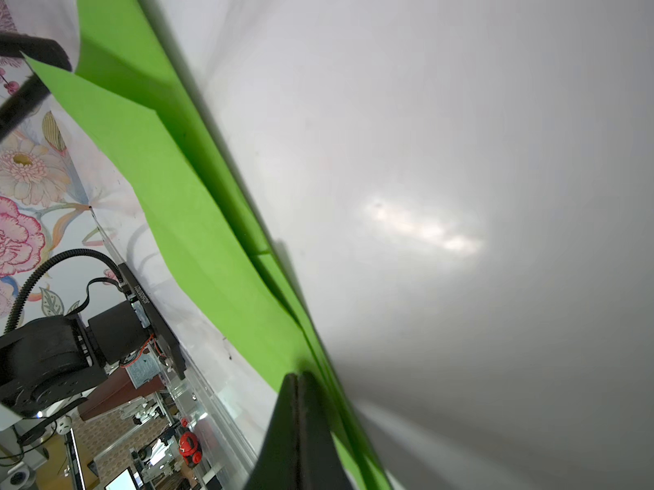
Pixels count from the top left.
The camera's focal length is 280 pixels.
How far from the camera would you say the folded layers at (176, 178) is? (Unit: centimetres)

Depth: 8.2 cm.

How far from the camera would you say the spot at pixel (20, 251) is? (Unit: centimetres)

Depth: 45.0 cm.

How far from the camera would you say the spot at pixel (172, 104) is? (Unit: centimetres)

Depth: 7.3 cm.

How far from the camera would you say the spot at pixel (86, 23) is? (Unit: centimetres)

Depth: 8.0 cm.

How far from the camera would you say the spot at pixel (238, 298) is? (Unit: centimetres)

Depth: 10.4 cm.

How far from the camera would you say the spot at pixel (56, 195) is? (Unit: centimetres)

Depth: 45.9 cm.

